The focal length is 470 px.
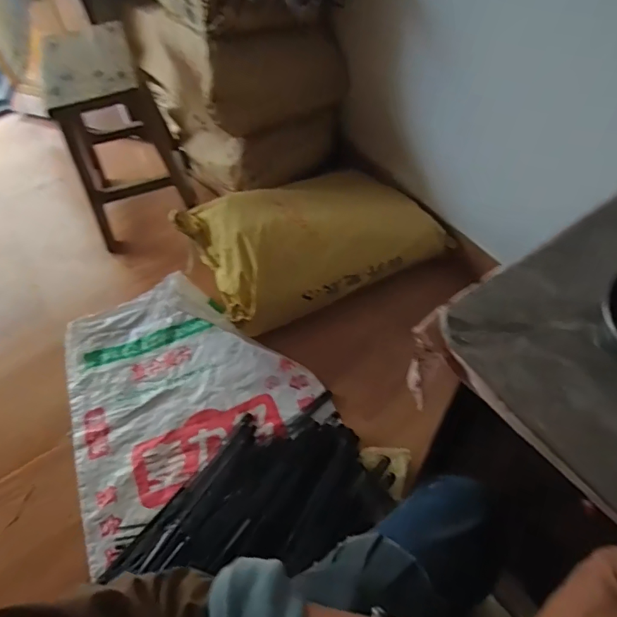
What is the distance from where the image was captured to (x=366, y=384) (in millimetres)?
1186

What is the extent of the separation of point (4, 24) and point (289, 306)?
2.114 m

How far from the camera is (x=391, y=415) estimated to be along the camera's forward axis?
112.5 centimetres

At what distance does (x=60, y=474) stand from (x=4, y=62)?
2.135 meters

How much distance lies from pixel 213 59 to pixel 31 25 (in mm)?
1617

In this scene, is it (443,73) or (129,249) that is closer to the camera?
(443,73)

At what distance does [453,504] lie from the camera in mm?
552

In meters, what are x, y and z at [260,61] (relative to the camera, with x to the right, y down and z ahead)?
(-0.140, -0.724, 1.390)

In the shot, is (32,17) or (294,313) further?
(32,17)

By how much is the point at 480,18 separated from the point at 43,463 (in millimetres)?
1462

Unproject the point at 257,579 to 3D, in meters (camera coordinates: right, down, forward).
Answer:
(-0.029, 0.154, 0.270)

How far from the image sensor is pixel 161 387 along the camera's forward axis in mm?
1275

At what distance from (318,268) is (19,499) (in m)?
0.915

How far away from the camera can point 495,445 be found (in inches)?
27.62

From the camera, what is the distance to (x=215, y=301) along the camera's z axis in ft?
4.501

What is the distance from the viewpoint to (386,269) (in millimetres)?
1335

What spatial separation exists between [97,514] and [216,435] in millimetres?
314

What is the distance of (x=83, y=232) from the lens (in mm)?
1570

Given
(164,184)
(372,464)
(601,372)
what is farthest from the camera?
(164,184)

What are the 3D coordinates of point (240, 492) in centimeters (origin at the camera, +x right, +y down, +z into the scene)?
(-14.5, 39.3, 101.2)

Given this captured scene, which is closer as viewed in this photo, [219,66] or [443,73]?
[443,73]

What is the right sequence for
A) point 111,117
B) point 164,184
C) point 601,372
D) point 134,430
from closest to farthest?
1. point 601,372
2. point 134,430
3. point 164,184
4. point 111,117

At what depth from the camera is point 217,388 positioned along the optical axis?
4.143 ft
